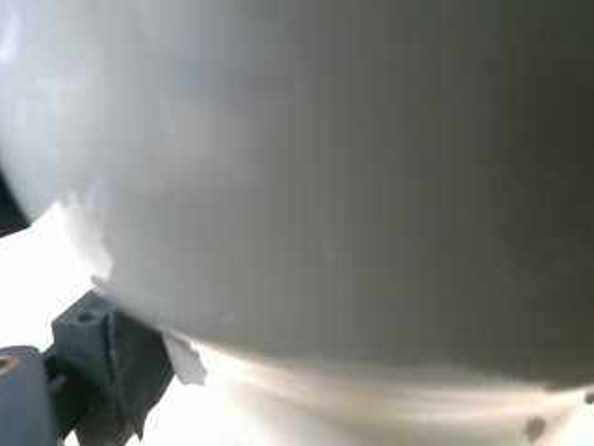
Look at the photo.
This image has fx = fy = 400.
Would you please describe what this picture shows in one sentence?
A large, smooth grey rounded surface fills most of the view very close to the camera, with a bright white area below it and a black mechanical part at the lower left.
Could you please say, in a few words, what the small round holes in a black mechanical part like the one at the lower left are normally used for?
Holding screws or other fasteners
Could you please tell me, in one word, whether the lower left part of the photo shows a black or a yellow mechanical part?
Black
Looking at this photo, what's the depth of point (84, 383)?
About 7.4 cm.
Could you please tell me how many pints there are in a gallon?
8 pints
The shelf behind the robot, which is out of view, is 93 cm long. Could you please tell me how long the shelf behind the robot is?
93 cm
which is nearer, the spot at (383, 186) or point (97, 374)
The spot at (383, 186).
